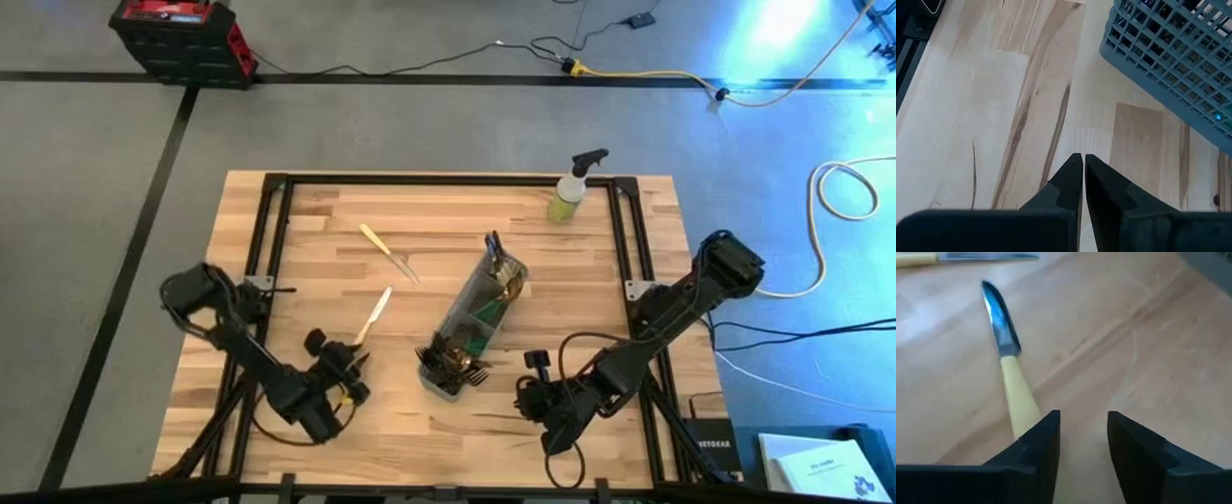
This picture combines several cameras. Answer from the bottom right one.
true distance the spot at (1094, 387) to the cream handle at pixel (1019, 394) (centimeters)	4.6
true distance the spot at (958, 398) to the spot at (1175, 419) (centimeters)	12.9
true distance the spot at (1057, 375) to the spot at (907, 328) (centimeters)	13.6
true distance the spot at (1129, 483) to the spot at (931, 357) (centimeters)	15.6
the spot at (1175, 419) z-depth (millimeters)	127
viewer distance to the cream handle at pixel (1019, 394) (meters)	0.135
